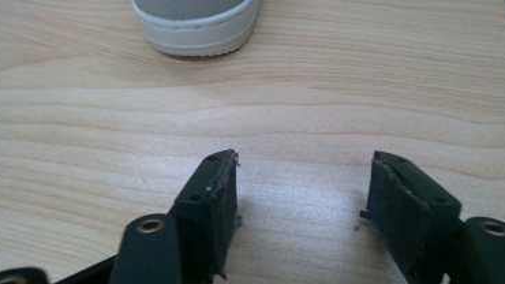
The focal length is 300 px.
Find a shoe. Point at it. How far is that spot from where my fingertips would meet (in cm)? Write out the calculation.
Where the fingertips would meet: at (302, 181), depth ≈ 11.2 cm
Shoe: at (191, 27), depth ≈ 12.9 cm
Forward = object depth - fingertip depth = 12.9 - 11.2 = 1.7 cm
Right of the fingertips ≈ -4.7 cm
Down from the fingertips ≈ -6.6 cm
Distance = sqrt(forward^2 + right^2 + down^2) = sqrt(1.7^2 + (-4.7)^2 + (-6.6)^2) = 8.3 cm
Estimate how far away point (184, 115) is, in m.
0.13
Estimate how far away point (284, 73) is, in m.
0.14
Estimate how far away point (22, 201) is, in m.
0.11
